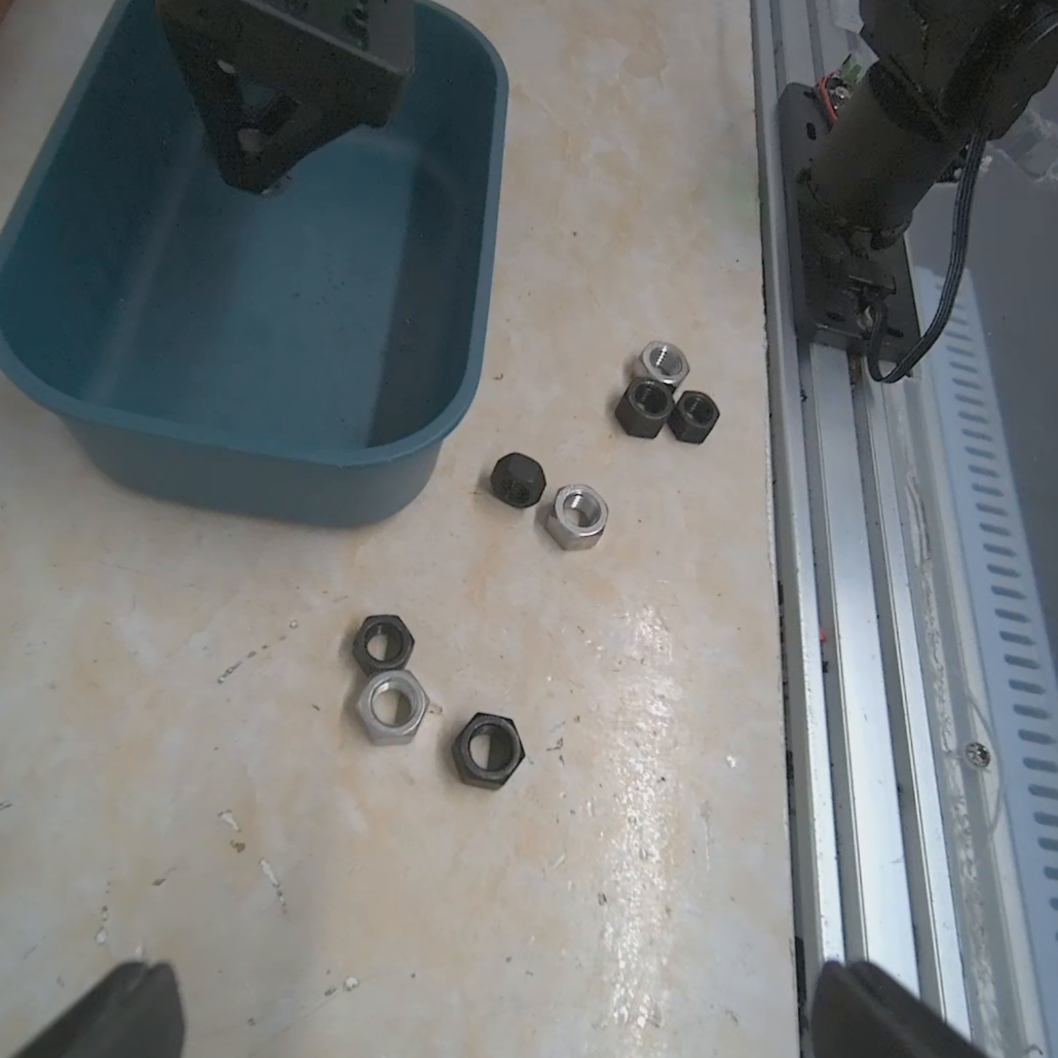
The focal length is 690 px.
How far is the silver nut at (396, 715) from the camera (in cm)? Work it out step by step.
Physical size ≈ 2.6 cm
Edges: (377, 674), (409, 741)
Size in the image = √((409 - 377)² + (741 - 674)²) = 74 px
Distance = focal length · physical size / size in the image = 690 · 2.6 / 74 = 24.2 cm
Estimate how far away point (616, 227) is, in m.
0.375
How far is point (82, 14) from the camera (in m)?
0.361
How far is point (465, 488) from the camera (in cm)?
29.7
